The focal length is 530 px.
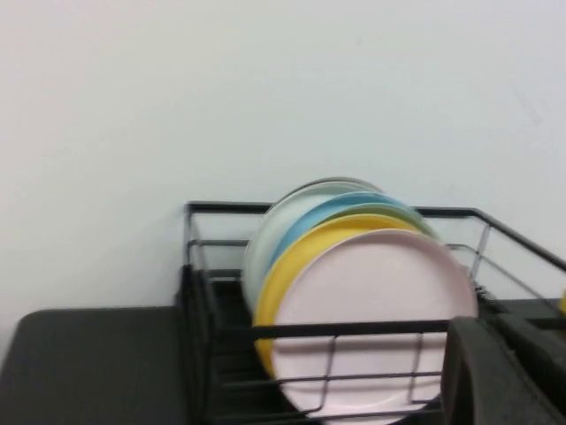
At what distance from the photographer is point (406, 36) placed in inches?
25.06

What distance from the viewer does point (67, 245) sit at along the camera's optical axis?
654mm

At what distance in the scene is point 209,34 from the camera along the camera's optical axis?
59.4cm

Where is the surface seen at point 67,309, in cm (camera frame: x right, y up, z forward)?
(-27.0, -11.4, 68.4)

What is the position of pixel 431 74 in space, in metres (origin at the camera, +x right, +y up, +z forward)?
(0.186, 0.179, 0.662)

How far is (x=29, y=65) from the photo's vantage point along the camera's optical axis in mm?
573

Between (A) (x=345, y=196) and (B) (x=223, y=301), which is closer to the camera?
(A) (x=345, y=196)

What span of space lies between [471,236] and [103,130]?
0.510 m

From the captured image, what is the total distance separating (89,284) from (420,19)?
1.702 feet

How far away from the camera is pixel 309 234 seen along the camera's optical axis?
19.45 inches

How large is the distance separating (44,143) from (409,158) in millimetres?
443

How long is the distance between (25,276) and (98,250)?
9.4 cm

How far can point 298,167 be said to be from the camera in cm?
66.9

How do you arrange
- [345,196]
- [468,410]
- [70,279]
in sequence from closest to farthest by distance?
[468,410] → [345,196] → [70,279]

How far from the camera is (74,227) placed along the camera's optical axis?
2.119 ft

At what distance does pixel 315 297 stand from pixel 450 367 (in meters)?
0.391

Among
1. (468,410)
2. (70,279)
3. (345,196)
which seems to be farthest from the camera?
(70,279)

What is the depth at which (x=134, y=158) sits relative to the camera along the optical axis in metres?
0.628

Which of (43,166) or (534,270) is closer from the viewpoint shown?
(43,166)

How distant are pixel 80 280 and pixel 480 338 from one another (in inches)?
25.58

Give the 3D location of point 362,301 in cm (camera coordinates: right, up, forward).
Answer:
(7.9, -7.8, 51.1)

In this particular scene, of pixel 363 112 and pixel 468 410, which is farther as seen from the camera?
pixel 363 112

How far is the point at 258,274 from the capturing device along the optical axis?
1.824ft
